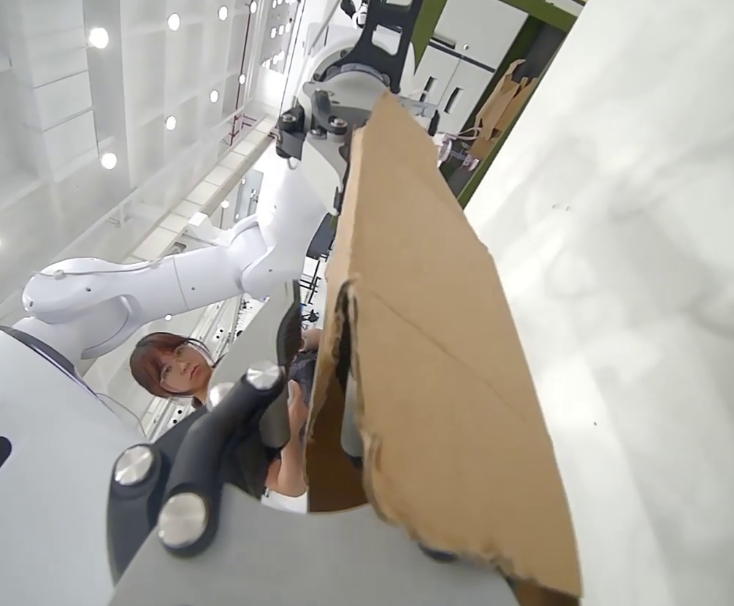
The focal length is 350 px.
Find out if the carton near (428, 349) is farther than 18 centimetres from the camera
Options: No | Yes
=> No
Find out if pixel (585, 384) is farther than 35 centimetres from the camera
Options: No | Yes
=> No
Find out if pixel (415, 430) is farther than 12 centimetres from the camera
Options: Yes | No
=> No
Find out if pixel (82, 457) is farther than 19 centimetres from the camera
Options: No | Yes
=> Yes
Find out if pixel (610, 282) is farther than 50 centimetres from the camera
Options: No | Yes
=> No
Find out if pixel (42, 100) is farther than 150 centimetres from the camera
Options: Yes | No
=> Yes
